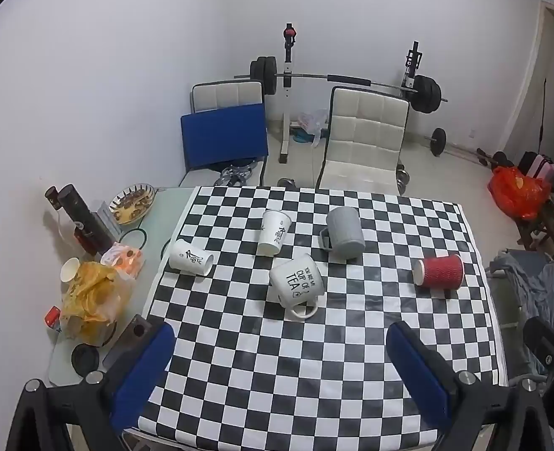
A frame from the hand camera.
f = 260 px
the checkered tablecloth at (319, 382) depth	430 millimetres
measured depth of the spot at pixel (289, 166)	2062 millimetres
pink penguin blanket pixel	not in this picture
red ribbed paper cup (x, y)	(440, 271)
snack bowl pixel	(132, 204)
